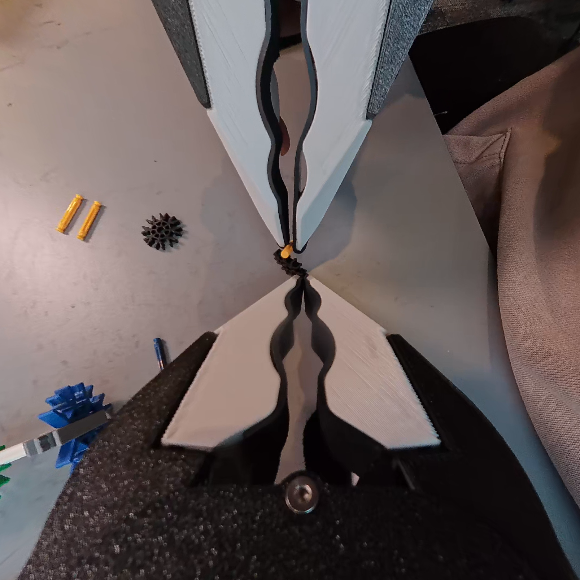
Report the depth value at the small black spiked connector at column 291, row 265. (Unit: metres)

~0.159 m

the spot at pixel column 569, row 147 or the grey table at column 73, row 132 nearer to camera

The spot at pixel column 569, row 147

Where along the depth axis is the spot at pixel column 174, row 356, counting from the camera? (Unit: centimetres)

~16.0 cm

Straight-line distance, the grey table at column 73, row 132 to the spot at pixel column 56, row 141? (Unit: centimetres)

~1.2 cm

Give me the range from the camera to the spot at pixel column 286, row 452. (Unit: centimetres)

~14.2 cm

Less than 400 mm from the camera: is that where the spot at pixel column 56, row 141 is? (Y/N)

Y

